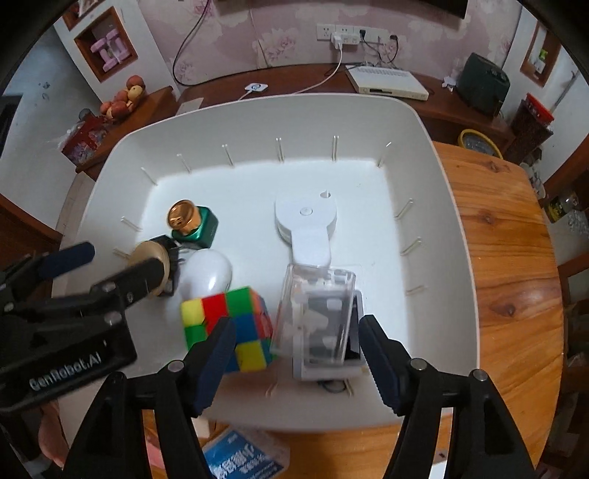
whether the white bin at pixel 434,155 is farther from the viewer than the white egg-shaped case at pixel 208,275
nope
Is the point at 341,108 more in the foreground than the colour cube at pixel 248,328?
nope
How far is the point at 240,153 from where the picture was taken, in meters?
I'd say 0.22 m.
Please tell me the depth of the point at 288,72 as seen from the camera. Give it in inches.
Roughly 30 in from the viewpoint.
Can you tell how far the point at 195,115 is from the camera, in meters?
0.16 m.
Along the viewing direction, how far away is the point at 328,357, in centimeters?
It's 14 cm away.
